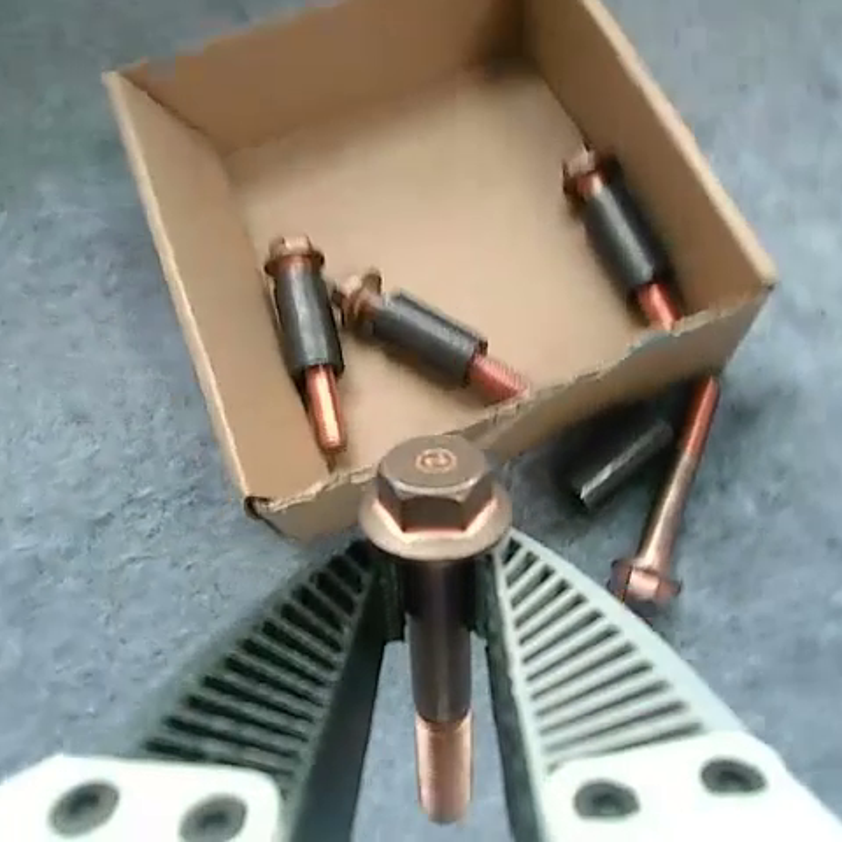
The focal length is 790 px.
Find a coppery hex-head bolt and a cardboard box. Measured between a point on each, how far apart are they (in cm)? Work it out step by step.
Coppery hex-head bolt: pixel (434, 509), depth ~ 11.5 cm
Cardboard box: pixel (399, 132), depth ~ 30.2 cm
Gap in the image plane ~ 12.5 cm
Depth gap = 30.2 - 11.5 = 18.7 cm
Straight-line distance = sqrt(gap in the image plane**2 + depth gap**2) = sqrt(12.5**2 + 18.7**2) = 22.5 cm
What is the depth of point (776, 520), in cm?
24.1
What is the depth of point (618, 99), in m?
0.25
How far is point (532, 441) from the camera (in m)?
0.25
